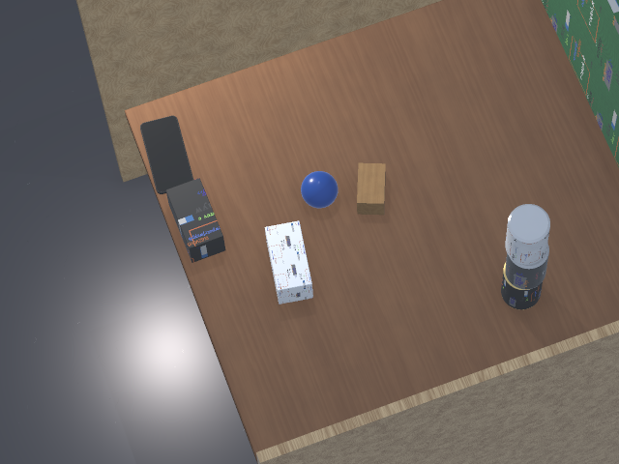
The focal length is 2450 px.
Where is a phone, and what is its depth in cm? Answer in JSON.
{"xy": [166, 153], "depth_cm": 467.7}
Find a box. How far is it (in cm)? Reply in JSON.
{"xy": [289, 262], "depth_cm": 451.3}
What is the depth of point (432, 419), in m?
4.34
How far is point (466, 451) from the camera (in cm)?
460.4
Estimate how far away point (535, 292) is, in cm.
447.3
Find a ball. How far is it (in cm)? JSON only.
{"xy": [319, 189], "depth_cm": 457.3}
